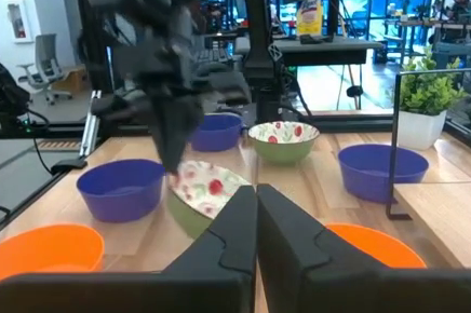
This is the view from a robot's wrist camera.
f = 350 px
[request] Should the end effector go left or right so it's aligned with the orange bowl near column 375, row 243?
[reply] Right.
[request] How far forward of the tool tip is the orange bowl near column 375, row 243, along the tool axis, in centimetres?
[reply] About 17.7 cm.
[request] In this camera frame, is the orange bowl near column 375, row 243 above or below where the gripper is pointing, i.e. should it move up or down?
[reply] Down.
